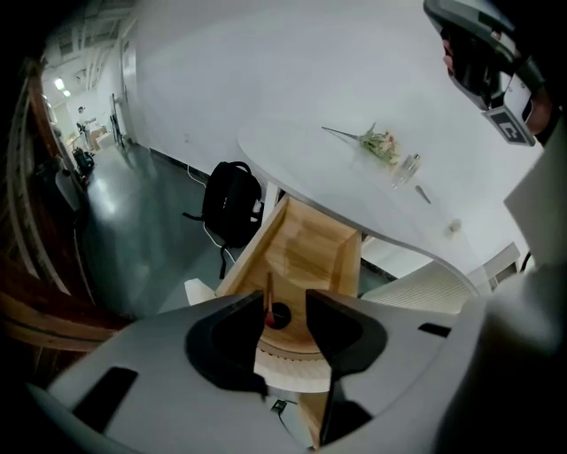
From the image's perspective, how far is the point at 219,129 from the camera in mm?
782

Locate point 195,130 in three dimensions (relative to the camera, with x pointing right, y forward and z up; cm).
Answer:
(-73.7, 87.4, 81.5)

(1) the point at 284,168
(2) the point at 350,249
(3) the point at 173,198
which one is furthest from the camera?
(3) the point at 173,198

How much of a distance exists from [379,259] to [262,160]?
1.242 m

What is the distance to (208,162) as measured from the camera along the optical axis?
1062 millimetres

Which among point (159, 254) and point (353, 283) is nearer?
point (353, 283)

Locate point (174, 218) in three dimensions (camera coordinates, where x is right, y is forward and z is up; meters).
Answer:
(-0.972, 1.024, 0.072)

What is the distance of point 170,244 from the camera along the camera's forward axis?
0.899 meters

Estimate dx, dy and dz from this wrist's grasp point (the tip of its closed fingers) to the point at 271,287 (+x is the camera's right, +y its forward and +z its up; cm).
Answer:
(-3.4, 20.0, -9.7)

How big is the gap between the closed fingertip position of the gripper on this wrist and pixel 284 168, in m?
0.157

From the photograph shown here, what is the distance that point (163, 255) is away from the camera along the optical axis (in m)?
0.836

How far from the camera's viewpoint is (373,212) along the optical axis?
0.164 meters

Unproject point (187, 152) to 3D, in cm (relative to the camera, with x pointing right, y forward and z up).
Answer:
(-96.9, 109.6, 76.3)

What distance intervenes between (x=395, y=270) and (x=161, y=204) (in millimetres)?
2325

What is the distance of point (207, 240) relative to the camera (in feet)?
3.209

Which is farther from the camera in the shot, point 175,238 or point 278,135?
point 175,238

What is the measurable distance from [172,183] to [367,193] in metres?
1.765

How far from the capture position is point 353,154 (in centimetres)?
35.3

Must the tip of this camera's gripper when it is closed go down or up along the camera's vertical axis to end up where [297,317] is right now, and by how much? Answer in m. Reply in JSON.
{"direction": "down", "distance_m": 0.160}

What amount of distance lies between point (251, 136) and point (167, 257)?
1.108 metres

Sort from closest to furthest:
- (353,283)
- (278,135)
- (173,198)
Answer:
1. (353,283)
2. (278,135)
3. (173,198)

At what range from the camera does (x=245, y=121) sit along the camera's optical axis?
67.7 centimetres

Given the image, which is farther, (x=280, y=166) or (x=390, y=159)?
(x=390, y=159)

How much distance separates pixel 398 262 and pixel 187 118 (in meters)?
2.190

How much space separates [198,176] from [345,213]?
157.9 centimetres

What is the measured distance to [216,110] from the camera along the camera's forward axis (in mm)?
684

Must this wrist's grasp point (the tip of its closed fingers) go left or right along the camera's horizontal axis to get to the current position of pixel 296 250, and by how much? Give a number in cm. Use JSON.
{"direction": "right", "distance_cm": 3.3}
